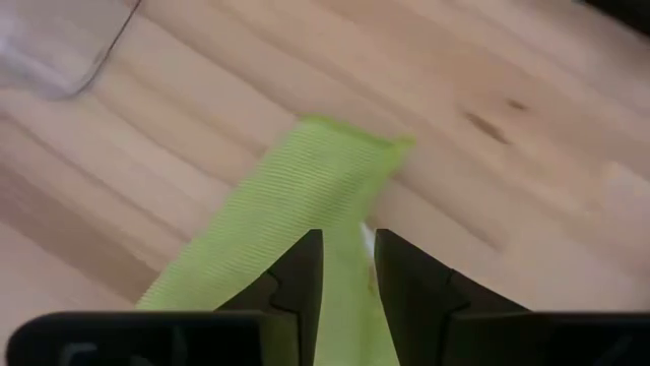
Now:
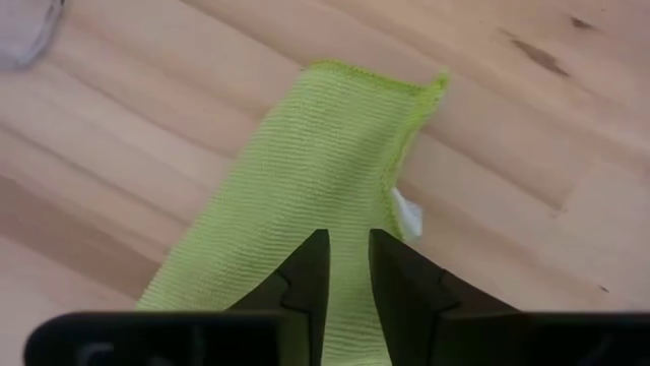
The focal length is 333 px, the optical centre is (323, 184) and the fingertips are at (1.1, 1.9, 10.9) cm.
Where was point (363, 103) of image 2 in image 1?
[345, 151]
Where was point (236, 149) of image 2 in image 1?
[236, 179]
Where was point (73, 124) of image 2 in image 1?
[101, 146]
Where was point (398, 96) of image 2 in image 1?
[373, 148]
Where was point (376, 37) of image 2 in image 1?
[358, 99]
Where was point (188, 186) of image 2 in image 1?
[193, 207]
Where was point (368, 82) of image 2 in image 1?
[349, 135]
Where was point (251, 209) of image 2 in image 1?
[246, 230]
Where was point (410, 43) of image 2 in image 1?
[385, 107]
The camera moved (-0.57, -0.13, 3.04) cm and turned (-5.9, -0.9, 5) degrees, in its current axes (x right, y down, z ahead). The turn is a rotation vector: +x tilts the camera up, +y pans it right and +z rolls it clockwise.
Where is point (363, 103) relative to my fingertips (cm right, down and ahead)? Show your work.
Same point in image 1: (345, 151)
Lens distortion: small
With the camera's turn undone = (345, 151) rotated by (5.9, 0.9, -5) degrees = (346, 114)
Parallax in x = 346 - 363 = -17 px
Pixels from centre = 346 - 323 = 23 px
Depth = (focal length * move right - pixels from centre * move ahead) / parallax = (333 * (-0.57) - 23 * 3.04) / (-17) = (-189.81 - 69.92) / (-17) = -259.73 / (-17) = 15.3 cm
Right of the camera = (x - centre x) * depth / focal length = (363 - 323) * 15.3 / 333 = 1.8 cm
Down from the camera = (y - centre y) * depth / focal length = (103 - 184) * 15.3 / 333 = -3.7 cm
From the fingertips = (right, down, depth) - fingertips = (1.8, -3.7, 15.3) - (1.1, 1.9, 10.9) = (0.7, -5.6, 4.4) cm
Is that point where the fingertips would close? no
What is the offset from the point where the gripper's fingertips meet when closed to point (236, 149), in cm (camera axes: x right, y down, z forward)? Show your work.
Same point in image 1: (236, 179)
Lens distortion: small
With the camera's turn undone = (236, 179) rotated by (5.9, 0.9, -5) degrees = (239, 152)
Parallax in x = 239 - 236 = 3 px, too small to triangulate
Depth by eye: about 15.5 cm
Right of the camera = (x - centre x) * depth / focal length = (236 - 323) * 15.5 / 333 = -4.0 cm
Down from the camera = (y - centre y) * depth / focal length = (149 - 184) * 15.5 / 333 = -1.6 cm
From the fingertips = (right, down, depth) - fingertips = (-4.0, -1.6, 15.5) - (1.1, 1.9, 10.9) = (-5.1, -3.5, 4.6) cm
Is that point where the fingertips would close? no
